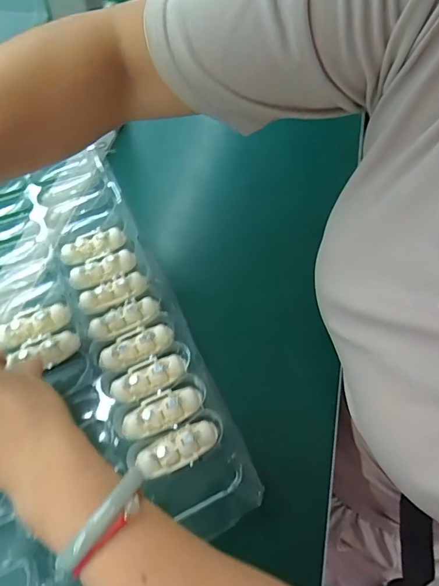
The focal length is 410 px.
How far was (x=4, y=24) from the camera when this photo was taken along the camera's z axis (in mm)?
682

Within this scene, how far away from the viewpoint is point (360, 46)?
0.217m

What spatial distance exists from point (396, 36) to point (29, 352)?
341 mm

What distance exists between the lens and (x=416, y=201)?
0.743ft

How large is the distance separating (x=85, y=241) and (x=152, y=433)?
20.3 centimetres

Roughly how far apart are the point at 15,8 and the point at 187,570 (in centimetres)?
83.3

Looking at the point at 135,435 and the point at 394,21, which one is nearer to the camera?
the point at 394,21

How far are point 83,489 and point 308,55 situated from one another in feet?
0.858

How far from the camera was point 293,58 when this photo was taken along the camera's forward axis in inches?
8.96

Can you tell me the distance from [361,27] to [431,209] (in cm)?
10.1

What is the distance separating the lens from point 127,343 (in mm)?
356

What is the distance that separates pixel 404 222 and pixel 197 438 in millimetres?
210

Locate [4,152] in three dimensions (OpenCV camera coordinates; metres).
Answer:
(-0.123, -0.080, 0.234)

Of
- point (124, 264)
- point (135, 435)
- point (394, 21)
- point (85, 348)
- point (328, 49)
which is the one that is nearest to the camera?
point (394, 21)

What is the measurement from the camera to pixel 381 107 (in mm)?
245

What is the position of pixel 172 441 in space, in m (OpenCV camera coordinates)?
(-0.037, 0.114, 0.316)

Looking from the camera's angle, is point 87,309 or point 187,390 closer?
point 187,390

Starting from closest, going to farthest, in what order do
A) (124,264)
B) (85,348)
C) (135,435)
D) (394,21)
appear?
(394,21), (135,435), (85,348), (124,264)

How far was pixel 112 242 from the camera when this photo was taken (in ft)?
1.373

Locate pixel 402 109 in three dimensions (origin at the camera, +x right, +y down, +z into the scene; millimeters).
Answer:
(101, -101, 226)

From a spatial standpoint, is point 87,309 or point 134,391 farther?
point 87,309

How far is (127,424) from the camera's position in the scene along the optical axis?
319 millimetres

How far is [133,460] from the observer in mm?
315
